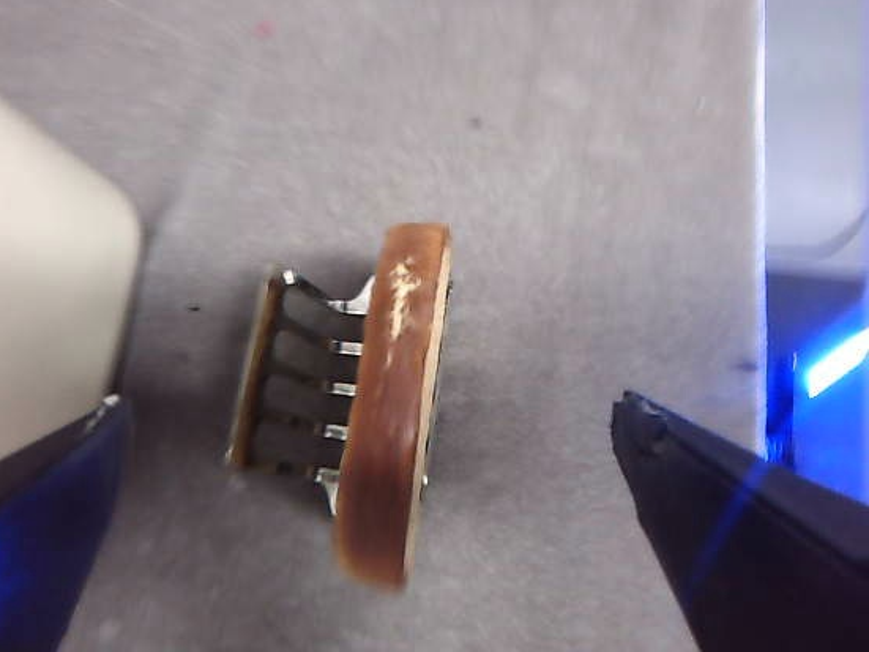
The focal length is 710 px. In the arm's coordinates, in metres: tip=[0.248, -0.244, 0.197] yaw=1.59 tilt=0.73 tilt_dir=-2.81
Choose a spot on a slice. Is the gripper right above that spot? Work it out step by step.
Slice: pixel (395, 401)
Spot straight below the gripper: (494, 475)
Offset right in the image ≈ -0.010 m
Offset up in the image ≈ 0.011 m
Image right, in the arm's axes = (cos(yaw), sin(yaw)) = (cos(1.59), sin(1.59)) = (-0.019, 1.000)
Image up, in the arm's axes = (-sin(yaw), cos(yaw)) = (-1.000, -0.019)
Move = offset right × image right + offset up × image up = -0.010 × (-0.019, 1.000) + 0.011 × (-1.000, -0.019) = (-0.011, -0.010) m
Goal = tip + move = (0.248, -0.244) + (-0.011, -0.010) = (0.237, -0.254) m
Distance to move = √((-0.011)² + (-0.010)²) = 0.015 m
Lined up (within 0.02 m)? 0.015 < 0.02, so yes
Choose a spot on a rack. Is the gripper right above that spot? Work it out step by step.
Rack: pixel (287, 384)
Spot straight below the gripper: (494, 475)
Offset right in the image ≈ -0.093 m
Offset up in the image ≈ 0.042 m
Image right, in the arm's axes = (cos(yaw), sin(yaw)) = (cos(1.59), sin(1.59)) = (-0.019, 1.000)
Image up, in the arm's axes = (-sin(yaw), cos(yaw)) = (-1.000, -0.019)
Move = offset right × image right + offset up × image up = -0.093 × (-0.019, 1.000) + 0.042 × (-1.000, -0.019) = (-0.040, -0.094) m
Goal = tip + move = (0.248, -0.244) + (-0.040, -0.094) = (0.208, -0.338) m
Distance to move = √((-0.040)² + (-0.094)²) = 0.102 m
Lined up (within 0.02 m)? 0.102 ≥ 0.02, so no
